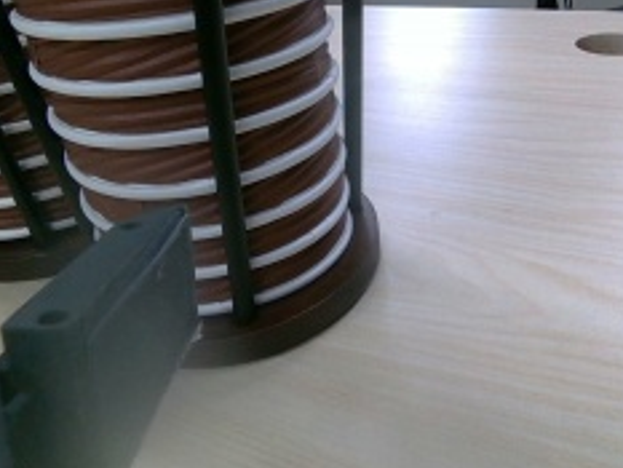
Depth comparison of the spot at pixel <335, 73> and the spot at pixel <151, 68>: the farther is the spot at pixel <335, 73>.
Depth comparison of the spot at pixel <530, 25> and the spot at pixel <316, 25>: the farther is the spot at pixel <530, 25>.
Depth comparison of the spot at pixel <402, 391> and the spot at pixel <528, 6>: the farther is the spot at pixel <528, 6>.
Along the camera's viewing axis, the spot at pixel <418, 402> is 16.3 centimetres out.
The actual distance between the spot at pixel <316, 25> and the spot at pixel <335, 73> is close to 2.0 centimetres.
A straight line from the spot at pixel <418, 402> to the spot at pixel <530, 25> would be 36.4 centimetres long.
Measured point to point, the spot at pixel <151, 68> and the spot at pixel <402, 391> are 11.0 centimetres apart.
